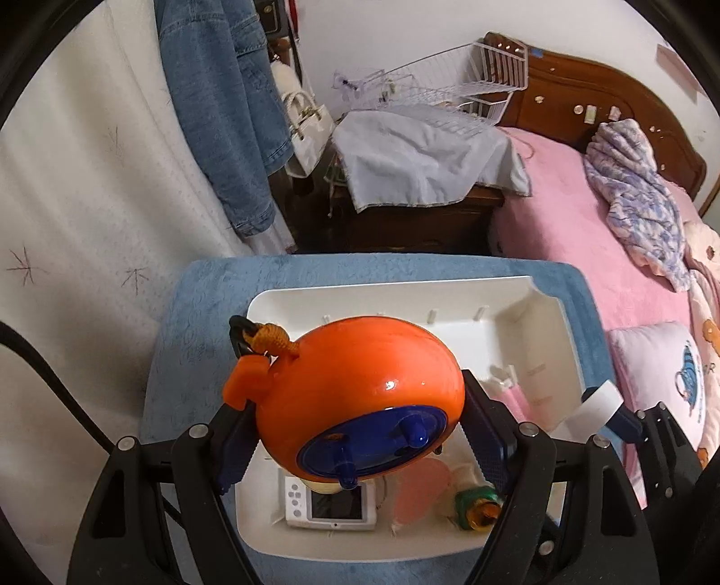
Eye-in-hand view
more distant: the spot at pixel x=304, y=84 or the round orange toy at pixel x=360, y=396 ... The spot at pixel x=304, y=84
deeper of the spot at pixel x=323, y=411 and the white bin at pixel x=553, y=341 ... The white bin at pixel x=553, y=341
camera-to-spot at pixel x=230, y=416 distance ... 79 mm
the spot at pixel x=376, y=452 depth (from camera) ... 92 mm
est. distance the white bin at pixel x=553, y=341 to the spot at pixel x=474, y=104 ... 885 mm
distance camera to the spot at pixel x=474, y=104 ... 716 mm
